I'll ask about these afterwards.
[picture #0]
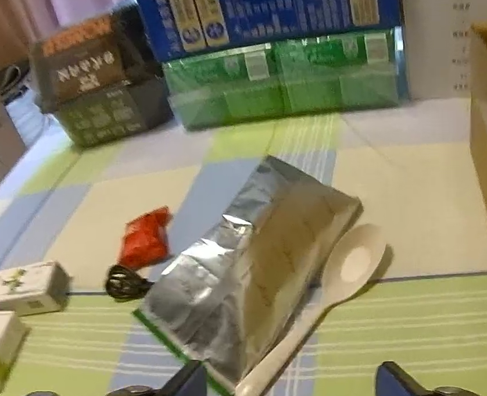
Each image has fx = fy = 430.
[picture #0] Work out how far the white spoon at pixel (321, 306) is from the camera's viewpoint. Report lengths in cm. 28.8 centimetres
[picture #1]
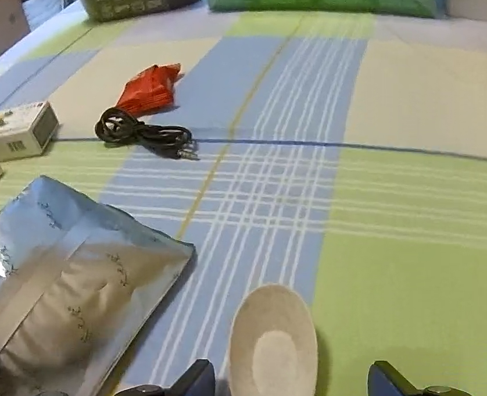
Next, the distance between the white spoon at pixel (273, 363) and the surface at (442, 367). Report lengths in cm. 7.1 centimetres
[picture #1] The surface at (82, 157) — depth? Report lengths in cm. 31.0 centimetres
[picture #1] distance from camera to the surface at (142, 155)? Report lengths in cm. 29.7 centimetres
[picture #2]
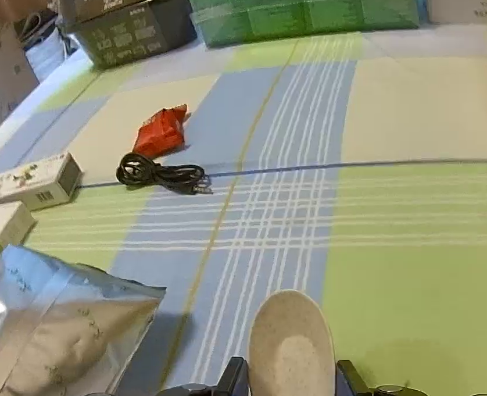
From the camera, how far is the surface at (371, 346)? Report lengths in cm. 19.1 centimetres
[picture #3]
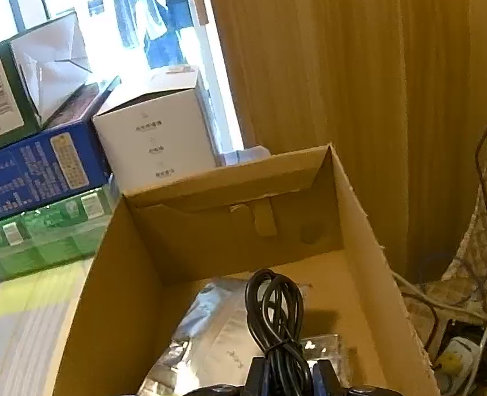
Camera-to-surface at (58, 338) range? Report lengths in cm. 45.9 centimetres
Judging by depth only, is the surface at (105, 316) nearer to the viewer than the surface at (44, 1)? Yes
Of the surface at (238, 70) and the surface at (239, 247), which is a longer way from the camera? The surface at (238, 70)
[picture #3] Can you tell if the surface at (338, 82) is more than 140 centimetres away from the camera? No
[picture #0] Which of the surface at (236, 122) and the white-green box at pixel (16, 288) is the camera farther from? The surface at (236, 122)
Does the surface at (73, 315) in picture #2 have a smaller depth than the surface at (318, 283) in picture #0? Yes
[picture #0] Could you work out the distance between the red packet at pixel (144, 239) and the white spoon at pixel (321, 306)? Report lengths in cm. 16.5 centimetres
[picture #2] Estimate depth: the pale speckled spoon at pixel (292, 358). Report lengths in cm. 14.2 centimetres
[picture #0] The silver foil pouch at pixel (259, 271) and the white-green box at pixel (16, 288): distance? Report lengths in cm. 23.8 centimetres
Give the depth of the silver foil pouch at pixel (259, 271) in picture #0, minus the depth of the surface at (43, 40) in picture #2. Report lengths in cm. -111.0 centimetres
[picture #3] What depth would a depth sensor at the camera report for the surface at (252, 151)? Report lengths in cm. 72.0 centimetres
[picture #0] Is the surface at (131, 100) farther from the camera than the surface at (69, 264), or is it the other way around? The surface at (131, 100)
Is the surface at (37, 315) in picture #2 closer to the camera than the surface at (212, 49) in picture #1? Yes
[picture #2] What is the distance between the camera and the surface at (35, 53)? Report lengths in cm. 137.0 centimetres
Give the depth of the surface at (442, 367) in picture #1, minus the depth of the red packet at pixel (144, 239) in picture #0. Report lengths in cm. -21.6 centimetres
